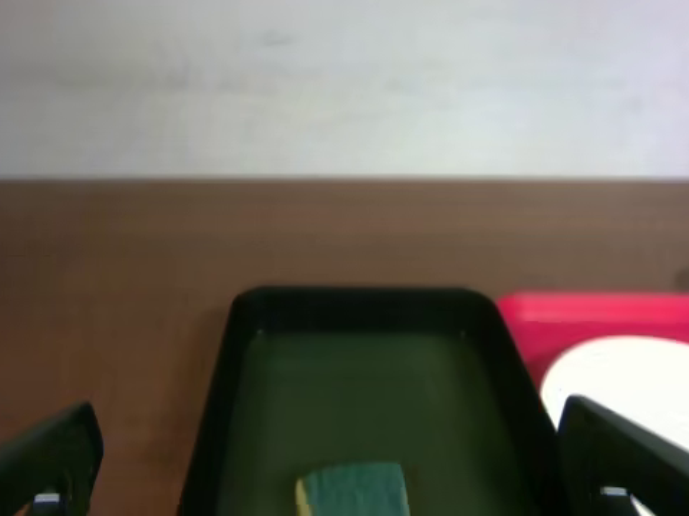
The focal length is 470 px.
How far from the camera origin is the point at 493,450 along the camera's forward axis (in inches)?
10.86

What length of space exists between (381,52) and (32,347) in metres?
0.460

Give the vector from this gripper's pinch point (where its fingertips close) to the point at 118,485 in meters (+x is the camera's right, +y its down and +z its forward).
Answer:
(-0.122, 0.091, 0.157)

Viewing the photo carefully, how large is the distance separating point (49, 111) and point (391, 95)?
0.417 metres

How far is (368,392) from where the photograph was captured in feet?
1.023

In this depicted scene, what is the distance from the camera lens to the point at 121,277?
16.60 inches

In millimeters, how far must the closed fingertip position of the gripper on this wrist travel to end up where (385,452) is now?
197

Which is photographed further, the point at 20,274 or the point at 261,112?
the point at 261,112

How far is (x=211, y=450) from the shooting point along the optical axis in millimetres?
246

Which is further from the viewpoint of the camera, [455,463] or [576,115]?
[576,115]

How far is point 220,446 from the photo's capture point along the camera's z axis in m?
0.260

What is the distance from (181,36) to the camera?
20.69 inches

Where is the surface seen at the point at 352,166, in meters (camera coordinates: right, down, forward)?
(0.010, -0.119, 0.614)

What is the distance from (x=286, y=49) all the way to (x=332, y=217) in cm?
20.2

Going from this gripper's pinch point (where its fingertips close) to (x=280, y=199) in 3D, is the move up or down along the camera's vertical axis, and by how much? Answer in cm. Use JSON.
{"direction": "up", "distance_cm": 10.5}

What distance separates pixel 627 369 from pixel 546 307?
78 mm

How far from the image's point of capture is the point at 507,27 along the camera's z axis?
0.536m

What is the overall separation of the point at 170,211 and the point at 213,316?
0.211 meters

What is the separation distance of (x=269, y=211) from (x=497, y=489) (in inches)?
15.08

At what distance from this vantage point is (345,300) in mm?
345

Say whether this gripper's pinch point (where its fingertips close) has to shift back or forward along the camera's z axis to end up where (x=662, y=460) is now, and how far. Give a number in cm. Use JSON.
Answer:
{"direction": "back", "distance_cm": 2.7}

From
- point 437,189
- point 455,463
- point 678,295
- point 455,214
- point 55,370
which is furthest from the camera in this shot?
point 437,189

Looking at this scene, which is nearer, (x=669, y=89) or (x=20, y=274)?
(x=20, y=274)

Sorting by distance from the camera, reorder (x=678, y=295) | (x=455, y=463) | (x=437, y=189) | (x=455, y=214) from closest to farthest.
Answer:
(x=455, y=463)
(x=678, y=295)
(x=455, y=214)
(x=437, y=189)

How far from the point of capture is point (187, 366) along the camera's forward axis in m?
0.330

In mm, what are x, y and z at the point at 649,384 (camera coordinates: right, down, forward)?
(205, 86, 315)

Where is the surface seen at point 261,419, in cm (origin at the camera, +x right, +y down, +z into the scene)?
(-5.2, 10.1, 29.0)
